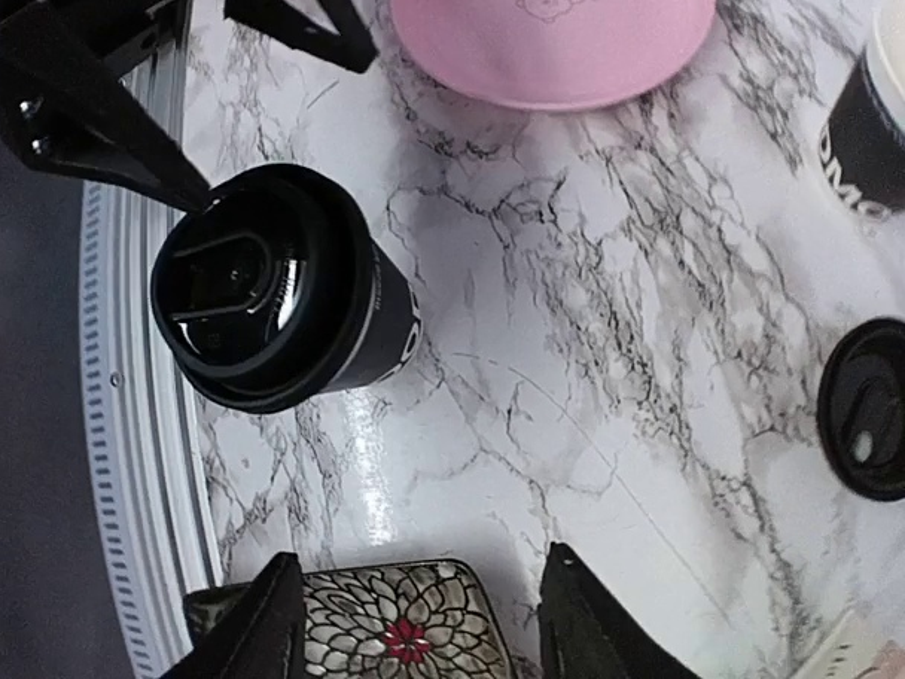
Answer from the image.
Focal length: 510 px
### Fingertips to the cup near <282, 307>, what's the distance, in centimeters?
Roughly 9.3 centimeters

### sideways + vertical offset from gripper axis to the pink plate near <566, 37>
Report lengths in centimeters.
Right: 9.0 centimeters and up: 12.1 centimeters

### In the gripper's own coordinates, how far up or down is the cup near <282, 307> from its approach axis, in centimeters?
Up: 2.3 centimeters

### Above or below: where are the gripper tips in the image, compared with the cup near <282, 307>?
Below

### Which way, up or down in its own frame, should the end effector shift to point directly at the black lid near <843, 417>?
Down

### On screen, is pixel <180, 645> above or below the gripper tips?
Below

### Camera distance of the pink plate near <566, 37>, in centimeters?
Roughly 26.7 centimeters

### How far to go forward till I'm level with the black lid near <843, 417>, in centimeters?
Roughly 8.2 centimeters

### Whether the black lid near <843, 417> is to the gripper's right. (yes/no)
Yes

